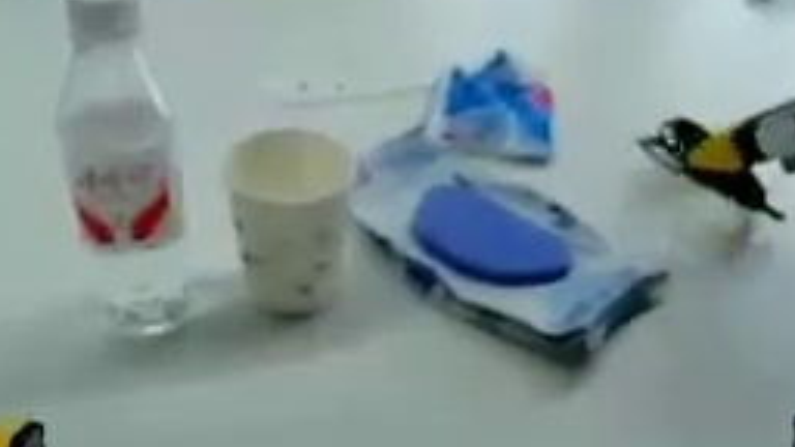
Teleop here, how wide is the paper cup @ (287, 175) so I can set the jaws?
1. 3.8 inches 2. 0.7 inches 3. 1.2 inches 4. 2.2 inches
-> 4. 2.2 inches
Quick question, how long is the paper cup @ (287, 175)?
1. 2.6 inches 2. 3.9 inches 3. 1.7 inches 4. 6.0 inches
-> 2. 3.9 inches
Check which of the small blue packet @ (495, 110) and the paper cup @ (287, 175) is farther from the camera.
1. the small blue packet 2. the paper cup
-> 1. the small blue packet
